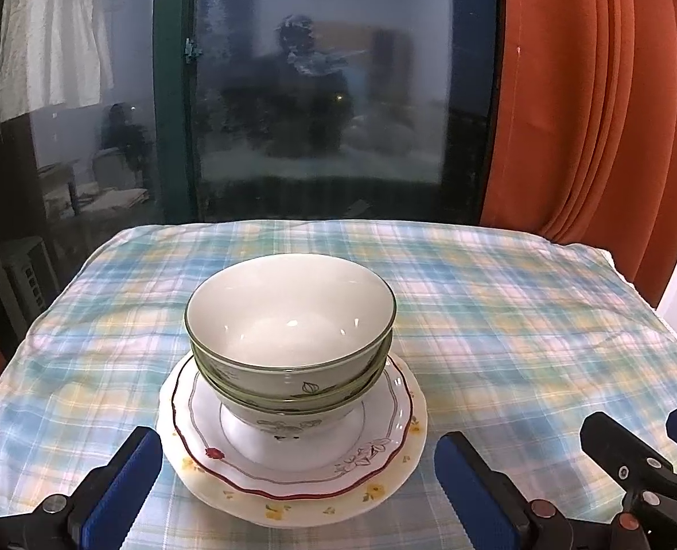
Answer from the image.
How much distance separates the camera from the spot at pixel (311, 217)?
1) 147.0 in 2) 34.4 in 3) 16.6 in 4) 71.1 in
2
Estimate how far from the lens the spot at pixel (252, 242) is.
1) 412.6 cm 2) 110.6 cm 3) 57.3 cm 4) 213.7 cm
3
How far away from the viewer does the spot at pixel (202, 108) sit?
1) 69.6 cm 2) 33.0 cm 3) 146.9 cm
1
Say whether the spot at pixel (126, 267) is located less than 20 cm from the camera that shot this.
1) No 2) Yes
1
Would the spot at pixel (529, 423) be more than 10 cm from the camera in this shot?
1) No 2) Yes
2
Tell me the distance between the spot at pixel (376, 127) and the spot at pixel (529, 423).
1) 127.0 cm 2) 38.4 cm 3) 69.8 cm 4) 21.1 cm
3
